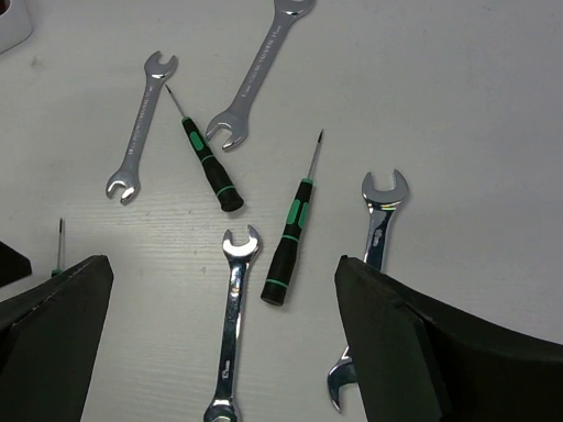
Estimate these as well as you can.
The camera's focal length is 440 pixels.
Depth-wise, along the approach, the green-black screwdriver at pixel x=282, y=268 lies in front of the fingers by 84 millimeters.
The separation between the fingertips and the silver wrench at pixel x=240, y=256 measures 176 millimeters.
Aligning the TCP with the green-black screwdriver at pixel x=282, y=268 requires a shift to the right.
